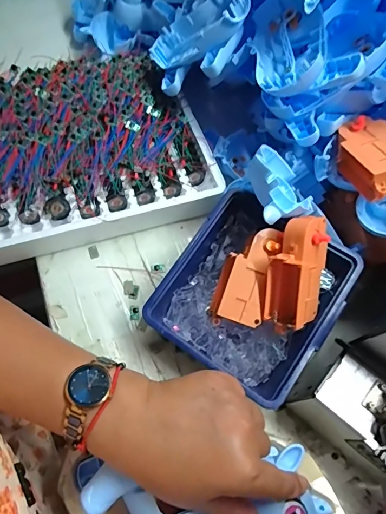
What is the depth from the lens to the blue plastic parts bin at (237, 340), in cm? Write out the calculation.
Edge pixels: (349, 250), (248, 396)
Physical span across the view ~ 17.4 cm
Apparent span = sqrt((349 - 248)**2 + (396 - 250)**2) = 178 px
Focal length ~ 380 px
Depth = focal length * physical span / apparent span = 380 * 17.4 / 178 = 37.1 cm
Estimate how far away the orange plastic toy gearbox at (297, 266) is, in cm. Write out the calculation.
Edge pixels: (305, 216), (285, 330)
Physical span across the view ~ 10.5 cm
Apparent span = sqrt((305 - 285)**2 + (330 - 216)**2) = 116 px
Depth = focal length * physical span / apparent span = 380 * 10.5 / 116 = 34.4 cm
